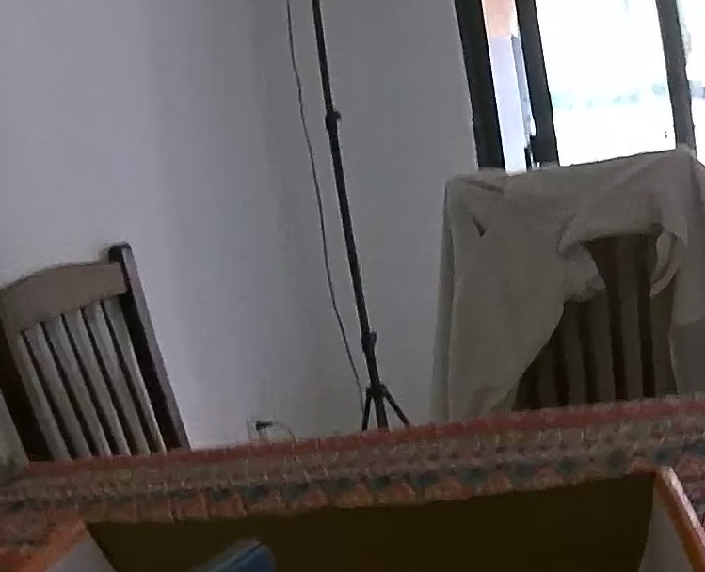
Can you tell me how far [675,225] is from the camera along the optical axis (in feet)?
3.300

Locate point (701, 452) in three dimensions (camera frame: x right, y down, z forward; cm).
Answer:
(25.0, 11.8, 44.9)

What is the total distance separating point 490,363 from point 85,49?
945mm

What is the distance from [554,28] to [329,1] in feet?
2.120

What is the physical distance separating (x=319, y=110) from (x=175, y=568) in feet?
5.057

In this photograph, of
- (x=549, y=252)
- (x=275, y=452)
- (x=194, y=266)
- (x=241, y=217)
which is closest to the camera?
(x=275, y=452)

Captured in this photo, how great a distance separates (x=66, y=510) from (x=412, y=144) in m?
1.487

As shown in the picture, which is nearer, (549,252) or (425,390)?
(549,252)

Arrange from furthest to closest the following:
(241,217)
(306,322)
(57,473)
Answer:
1. (306,322)
2. (241,217)
3. (57,473)

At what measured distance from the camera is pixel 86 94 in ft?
3.963

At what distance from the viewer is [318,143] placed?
182.1 centimetres

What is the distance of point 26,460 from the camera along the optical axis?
93.4 cm

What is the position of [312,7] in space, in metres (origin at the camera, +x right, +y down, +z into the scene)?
(-0.125, -0.705, 1.681)

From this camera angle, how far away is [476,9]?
6.145 feet

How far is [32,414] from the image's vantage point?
2.944ft

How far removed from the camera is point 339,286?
1.865 meters

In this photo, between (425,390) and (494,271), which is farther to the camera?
(425,390)

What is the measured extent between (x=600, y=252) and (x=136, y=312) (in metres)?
0.805

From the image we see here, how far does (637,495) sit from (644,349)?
841 millimetres

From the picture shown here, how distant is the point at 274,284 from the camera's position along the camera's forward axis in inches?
76.03

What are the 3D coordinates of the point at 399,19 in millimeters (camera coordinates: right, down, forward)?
(103, -751, 1871)

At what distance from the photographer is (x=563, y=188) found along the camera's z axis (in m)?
1.097

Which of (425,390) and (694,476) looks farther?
(425,390)
